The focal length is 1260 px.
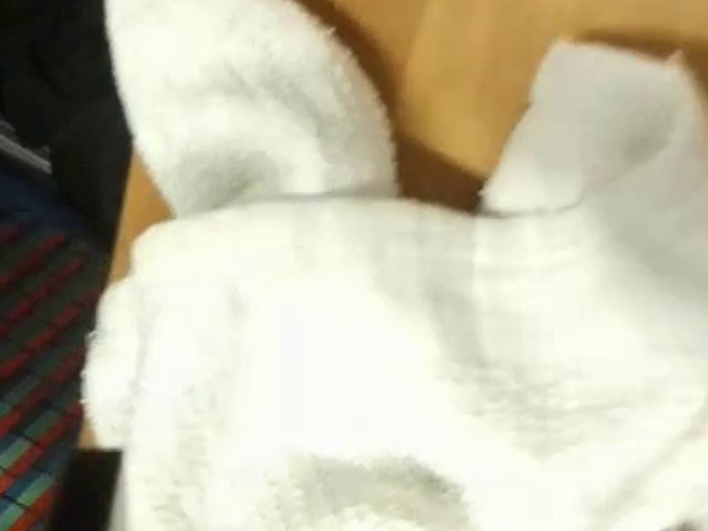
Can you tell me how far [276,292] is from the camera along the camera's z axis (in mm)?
274

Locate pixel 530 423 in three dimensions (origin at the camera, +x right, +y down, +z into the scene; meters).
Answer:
(0.038, 0.035, 0.277)

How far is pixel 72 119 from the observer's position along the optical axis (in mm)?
1380

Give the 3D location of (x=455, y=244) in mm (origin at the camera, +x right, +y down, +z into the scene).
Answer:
(22, -5, 281)

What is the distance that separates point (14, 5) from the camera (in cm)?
135.7

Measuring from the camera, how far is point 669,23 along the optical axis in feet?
0.90

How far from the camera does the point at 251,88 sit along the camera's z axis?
28.5 cm

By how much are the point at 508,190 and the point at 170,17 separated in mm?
87

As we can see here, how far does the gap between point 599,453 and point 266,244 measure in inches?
3.31

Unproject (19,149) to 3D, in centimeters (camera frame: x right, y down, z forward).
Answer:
(-39.2, -13.6, 144.8)

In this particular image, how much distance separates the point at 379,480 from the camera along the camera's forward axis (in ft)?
0.95

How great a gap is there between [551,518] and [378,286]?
0.215 feet

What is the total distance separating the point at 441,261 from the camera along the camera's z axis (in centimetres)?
27.9

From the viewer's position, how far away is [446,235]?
11.05 inches

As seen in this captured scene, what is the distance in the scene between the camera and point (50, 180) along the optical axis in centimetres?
142.3

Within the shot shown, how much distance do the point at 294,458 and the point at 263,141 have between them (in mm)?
74

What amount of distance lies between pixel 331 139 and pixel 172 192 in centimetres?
4.9
